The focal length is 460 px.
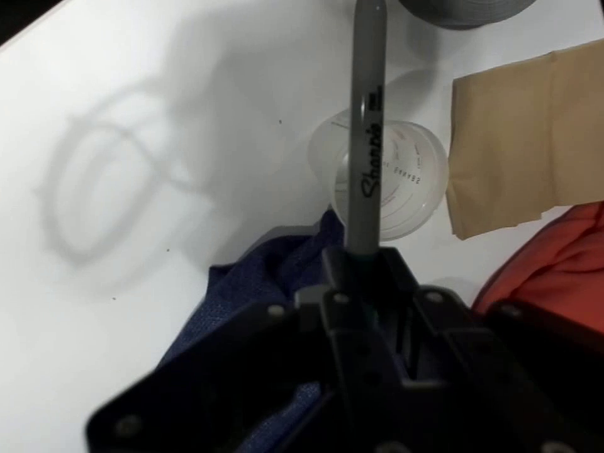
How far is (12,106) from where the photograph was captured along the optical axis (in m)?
0.351

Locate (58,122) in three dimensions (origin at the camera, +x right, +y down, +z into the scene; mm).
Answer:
(-198, -85, 365)

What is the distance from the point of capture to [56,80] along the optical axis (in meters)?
0.353

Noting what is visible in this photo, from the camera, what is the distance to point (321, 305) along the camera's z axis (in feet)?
0.414

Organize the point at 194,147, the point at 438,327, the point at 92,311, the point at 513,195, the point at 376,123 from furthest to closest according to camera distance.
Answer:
the point at 513,195
the point at 92,311
the point at 194,147
the point at 376,123
the point at 438,327

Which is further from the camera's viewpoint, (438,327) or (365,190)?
(365,190)

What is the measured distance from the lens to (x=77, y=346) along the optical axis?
1.464 feet

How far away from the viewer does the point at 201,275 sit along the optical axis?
45.5cm

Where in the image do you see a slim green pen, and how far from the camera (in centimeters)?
[366,126], 15.6 centimeters

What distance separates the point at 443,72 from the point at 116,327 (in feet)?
1.316

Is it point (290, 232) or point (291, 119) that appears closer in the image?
point (291, 119)

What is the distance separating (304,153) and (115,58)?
0.181 meters

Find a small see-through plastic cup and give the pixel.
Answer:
(410,182)

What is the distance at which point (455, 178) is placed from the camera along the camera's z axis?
49.1 cm

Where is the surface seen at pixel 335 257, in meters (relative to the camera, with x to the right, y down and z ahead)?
(0.011, 0.010, 0.159)

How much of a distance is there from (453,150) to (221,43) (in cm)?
25.1

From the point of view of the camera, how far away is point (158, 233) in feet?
1.396

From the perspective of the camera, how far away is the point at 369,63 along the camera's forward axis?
0.155 meters

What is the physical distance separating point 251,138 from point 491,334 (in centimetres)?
33.9
